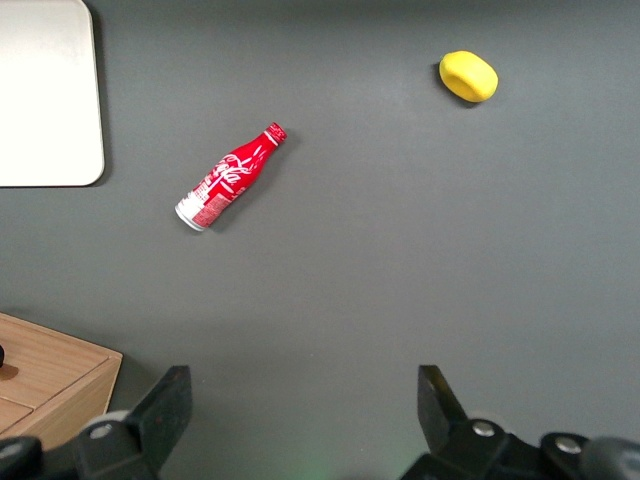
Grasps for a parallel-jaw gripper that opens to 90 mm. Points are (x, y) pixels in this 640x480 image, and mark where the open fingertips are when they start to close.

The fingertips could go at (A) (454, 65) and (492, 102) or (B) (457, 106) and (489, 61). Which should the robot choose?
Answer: B

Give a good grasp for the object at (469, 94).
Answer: [[446, 101], [486, 56]]

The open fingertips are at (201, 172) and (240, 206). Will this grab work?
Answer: Yes

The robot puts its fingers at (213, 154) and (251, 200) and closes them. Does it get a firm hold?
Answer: Yes

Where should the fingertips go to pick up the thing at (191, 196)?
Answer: [[217, 157], [253, 193]]

